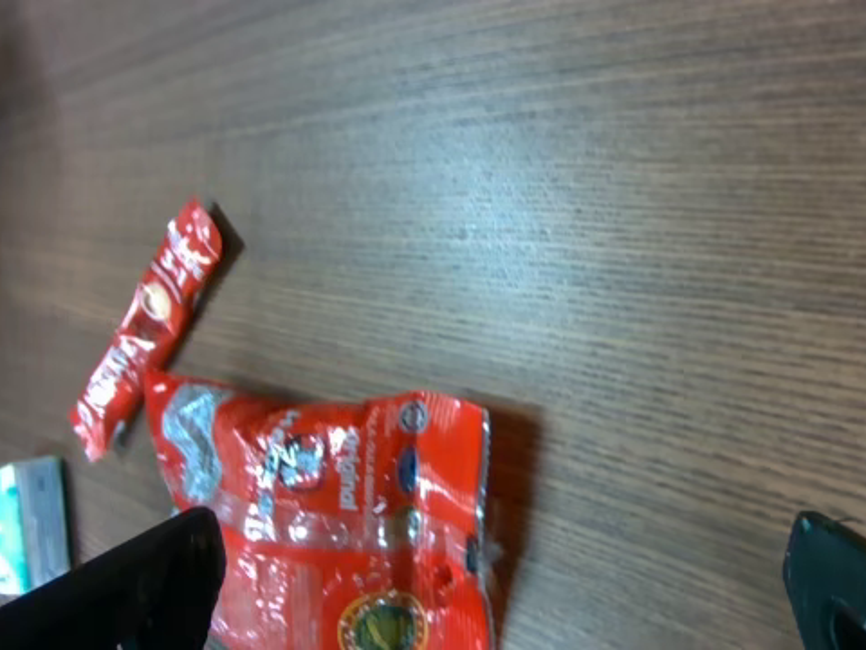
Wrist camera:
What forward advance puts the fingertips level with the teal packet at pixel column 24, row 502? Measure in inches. about 7.1 inches
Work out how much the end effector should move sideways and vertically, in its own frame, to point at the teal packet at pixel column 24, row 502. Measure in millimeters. left 272 millimeters, down 156 millimeters
